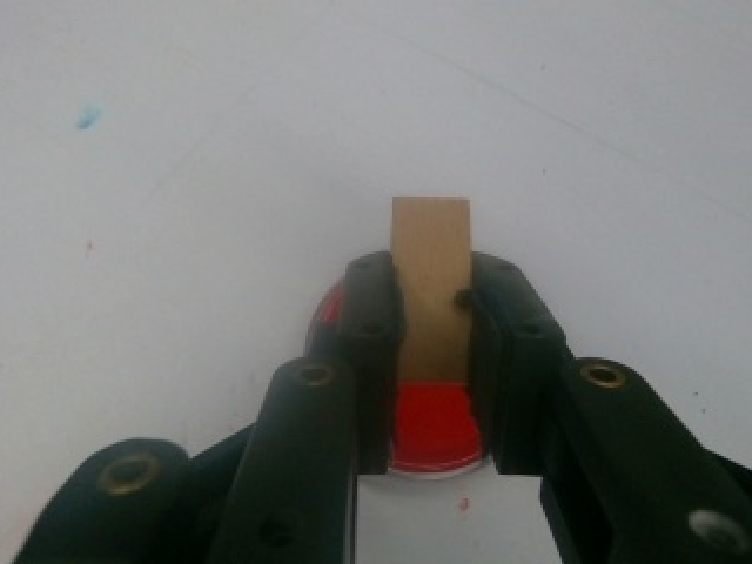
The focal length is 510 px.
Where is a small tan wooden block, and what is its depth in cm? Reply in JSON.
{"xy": [431, 219], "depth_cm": 10.3}
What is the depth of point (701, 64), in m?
0.256
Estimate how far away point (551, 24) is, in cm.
25.7
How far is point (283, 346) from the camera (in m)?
0.187
